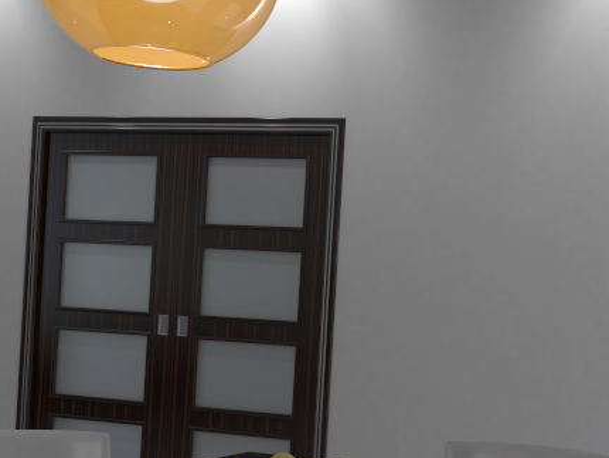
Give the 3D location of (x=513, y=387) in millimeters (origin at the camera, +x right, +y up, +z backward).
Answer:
(931, -708, -5530)

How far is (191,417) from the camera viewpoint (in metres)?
6.25

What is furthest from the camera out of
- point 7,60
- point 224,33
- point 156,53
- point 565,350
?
point 7,60

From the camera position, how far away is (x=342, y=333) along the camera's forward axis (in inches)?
233

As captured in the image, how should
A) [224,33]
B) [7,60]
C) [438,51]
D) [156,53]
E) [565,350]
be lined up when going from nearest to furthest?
[224,33] → [156,53] → [565,350] → [438,51] → [7,60]

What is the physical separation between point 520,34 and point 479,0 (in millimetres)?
257

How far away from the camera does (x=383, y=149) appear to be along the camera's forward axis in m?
5.89

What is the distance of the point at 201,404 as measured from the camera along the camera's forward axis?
6252 millimetres

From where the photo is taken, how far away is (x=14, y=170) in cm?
679

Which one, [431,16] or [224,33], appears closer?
[224,33]

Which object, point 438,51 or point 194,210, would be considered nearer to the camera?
point 438,51

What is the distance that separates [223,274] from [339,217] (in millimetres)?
691

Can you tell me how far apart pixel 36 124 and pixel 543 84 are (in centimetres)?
270

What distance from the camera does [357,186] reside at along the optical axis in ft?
19.5

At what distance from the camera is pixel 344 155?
5.97m

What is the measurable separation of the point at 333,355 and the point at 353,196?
2.47 feet

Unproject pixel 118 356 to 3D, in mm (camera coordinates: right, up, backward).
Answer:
(-935, -649, -6479)

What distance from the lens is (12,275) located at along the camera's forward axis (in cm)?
675

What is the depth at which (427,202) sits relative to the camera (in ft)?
19.0

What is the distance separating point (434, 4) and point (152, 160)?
165 centimetres

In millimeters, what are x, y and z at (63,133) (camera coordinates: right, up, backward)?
(-1228, 480, -6699)

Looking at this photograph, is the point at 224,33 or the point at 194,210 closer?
the point at 224,33

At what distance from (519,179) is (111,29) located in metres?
4.02
